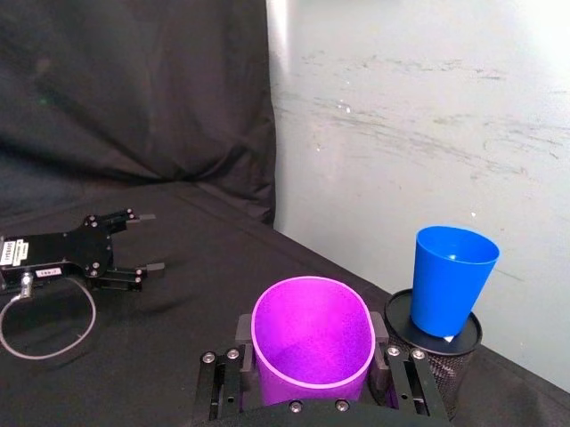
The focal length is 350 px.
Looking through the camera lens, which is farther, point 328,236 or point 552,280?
point 328,236

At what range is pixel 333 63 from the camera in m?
0.79

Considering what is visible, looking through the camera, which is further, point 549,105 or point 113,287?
point 549,105

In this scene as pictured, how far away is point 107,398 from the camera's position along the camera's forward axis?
1.121 ft

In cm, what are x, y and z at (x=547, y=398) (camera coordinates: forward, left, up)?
(35.2, -26.6, -18.7)

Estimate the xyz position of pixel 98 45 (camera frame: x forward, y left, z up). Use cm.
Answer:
(63.9, 34.2, 31.0)

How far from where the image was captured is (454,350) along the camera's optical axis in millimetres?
287

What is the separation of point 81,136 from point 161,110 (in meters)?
0.16

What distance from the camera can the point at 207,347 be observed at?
1.329ft

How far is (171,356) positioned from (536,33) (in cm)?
65.4

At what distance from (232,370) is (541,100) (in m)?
0.60

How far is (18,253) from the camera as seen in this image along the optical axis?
13.64 inches

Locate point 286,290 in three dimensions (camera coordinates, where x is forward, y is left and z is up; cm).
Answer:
(16.4, -0.1, -3.6)

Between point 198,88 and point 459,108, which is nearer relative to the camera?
point 459,108

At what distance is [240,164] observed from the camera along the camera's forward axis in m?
0.84

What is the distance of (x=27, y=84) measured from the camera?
1.990ft

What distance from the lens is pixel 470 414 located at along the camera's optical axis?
1.109ft

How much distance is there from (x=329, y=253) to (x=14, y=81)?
781mm

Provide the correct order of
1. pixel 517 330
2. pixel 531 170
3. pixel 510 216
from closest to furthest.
pixel 531 170 → pixel 510 216 → pixel 517 330

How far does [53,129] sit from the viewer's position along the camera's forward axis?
0.66m

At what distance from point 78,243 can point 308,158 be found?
0.66m

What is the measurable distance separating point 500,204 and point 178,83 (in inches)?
25.78

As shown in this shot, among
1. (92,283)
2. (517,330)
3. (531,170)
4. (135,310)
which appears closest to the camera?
(92,283)
